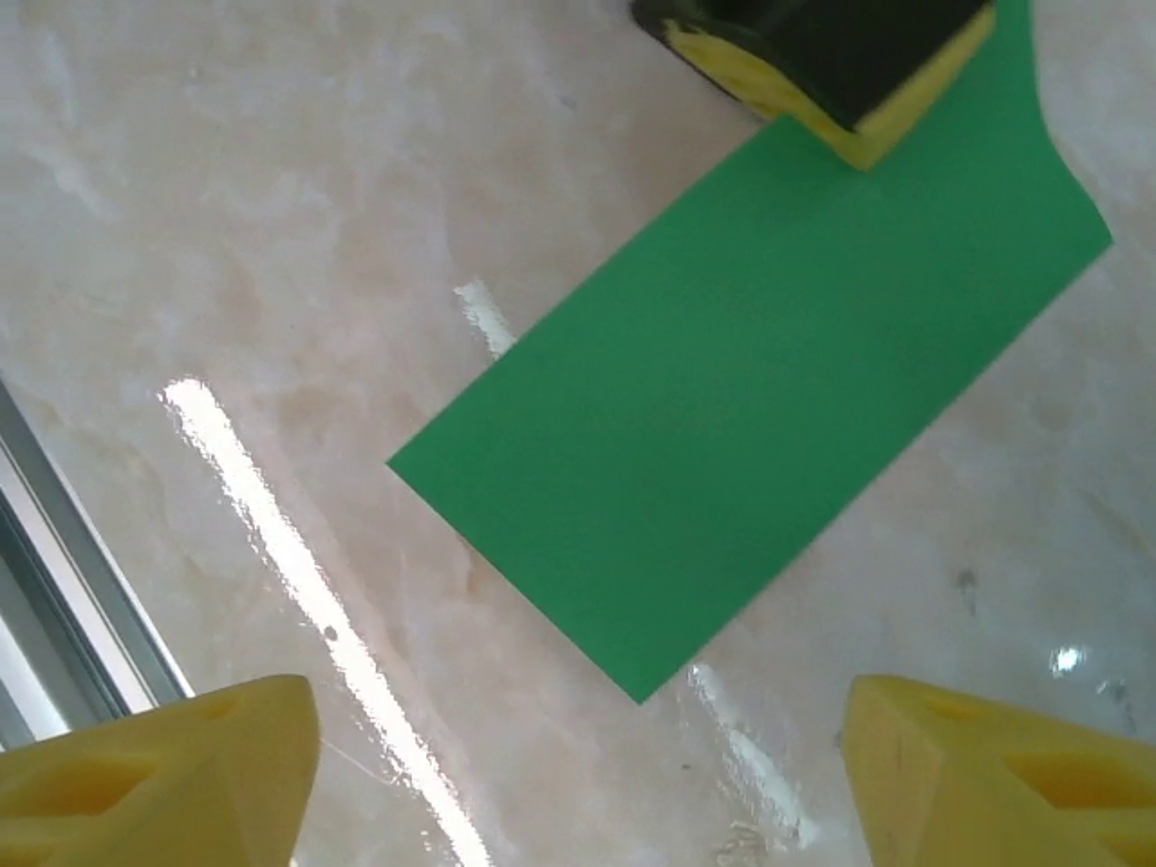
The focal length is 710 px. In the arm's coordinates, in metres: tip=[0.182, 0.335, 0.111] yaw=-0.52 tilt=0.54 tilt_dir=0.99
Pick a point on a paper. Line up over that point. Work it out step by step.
Paper: pixel (689, 419)
Where the gripper would land: (567, 607)
Gap right in the picture ≈ 0.033 m
Gap up in the picture ≈ 0.050 m
Picture right, in the arm's axes = (cos(yaw), sin(yaw)) = (cos(-0.52), sin(-0.52)) = (0.868, -0.497)
Picture up, in the arm's axes = (-sin(yaw), cos(yaw)) = (0.497, 0.868)
Move = gap right × picture right + gap up × picture up = 0.033 × (0.868, -0.497) + 0.050 × (0.497, 0.868) = (0.053, 0.027) m
Goal = tip + move = (0.182, 0.335) + (0.053, 0.027) = (0.235, 0.362) m
Distance to move = √(0.053² + 0.027²) = 0.059 m
Already lined up (within 0.02 m)? 0.059 ≥ 0.02, so no
